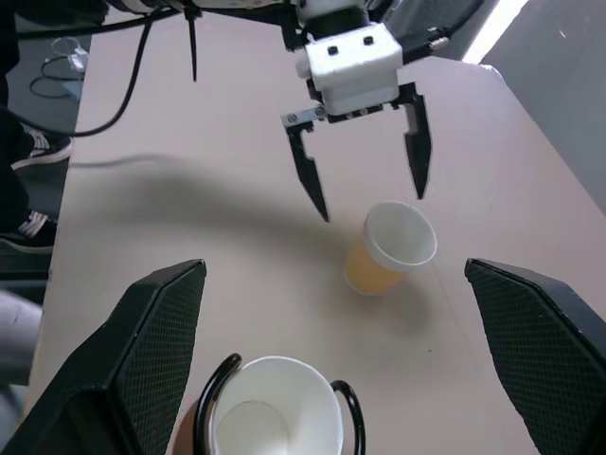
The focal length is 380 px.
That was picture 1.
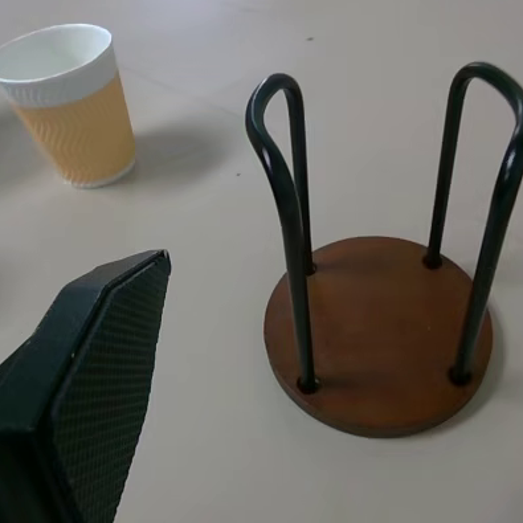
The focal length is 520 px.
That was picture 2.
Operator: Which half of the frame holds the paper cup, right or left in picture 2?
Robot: left
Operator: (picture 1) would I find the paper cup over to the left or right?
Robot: right
